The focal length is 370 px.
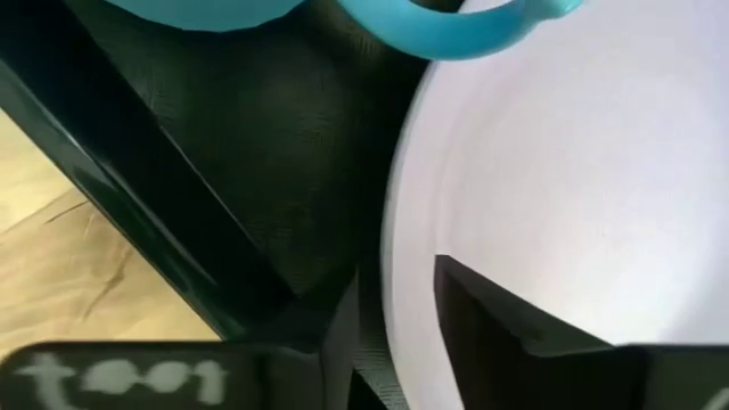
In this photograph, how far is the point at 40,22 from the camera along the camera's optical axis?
3.59 inches

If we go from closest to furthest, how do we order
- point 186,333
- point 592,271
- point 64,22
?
point 64,22 < point 186,333 < point 592,271

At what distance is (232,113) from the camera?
0.115 meters

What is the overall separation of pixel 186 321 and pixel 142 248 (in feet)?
0.129

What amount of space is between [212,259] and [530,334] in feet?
0.290

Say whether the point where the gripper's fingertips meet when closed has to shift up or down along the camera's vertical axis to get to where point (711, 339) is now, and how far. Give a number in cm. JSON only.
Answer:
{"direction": "down", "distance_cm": 4.4}

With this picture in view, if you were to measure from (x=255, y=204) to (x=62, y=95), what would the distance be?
0.057 meters

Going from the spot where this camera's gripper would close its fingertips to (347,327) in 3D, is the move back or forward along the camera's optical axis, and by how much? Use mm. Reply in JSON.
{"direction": "back", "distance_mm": 33}

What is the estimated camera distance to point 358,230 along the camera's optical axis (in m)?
0.138

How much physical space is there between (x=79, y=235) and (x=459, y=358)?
11.4 centimetres

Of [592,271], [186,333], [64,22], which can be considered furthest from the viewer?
[592,271]

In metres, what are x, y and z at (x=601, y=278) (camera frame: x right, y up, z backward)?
(0.103, -0.030, -0.160)

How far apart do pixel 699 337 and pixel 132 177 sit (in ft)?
0.806

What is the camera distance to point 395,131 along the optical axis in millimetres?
135

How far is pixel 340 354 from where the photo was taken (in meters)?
0.067

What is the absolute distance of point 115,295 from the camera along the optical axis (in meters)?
0.116

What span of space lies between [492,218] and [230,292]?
0.094m

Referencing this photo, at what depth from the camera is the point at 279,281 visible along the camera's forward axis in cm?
13.1

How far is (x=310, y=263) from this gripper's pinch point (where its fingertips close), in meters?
0.039

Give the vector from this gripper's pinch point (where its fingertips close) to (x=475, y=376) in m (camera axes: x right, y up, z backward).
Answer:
(0.013, -0.016, 0.033)

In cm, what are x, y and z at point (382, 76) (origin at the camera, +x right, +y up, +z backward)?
(0.5, 4.6, -12.9)

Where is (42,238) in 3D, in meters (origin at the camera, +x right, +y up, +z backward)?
(-0.094, -0.009, -0.106)

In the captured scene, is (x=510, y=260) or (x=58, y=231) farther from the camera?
(x=510, y=260)

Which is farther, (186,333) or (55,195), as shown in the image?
(186,333)

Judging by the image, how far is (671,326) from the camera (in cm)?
17.1

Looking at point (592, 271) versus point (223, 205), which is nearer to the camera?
point (223, 205)

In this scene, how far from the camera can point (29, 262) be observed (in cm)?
10.6
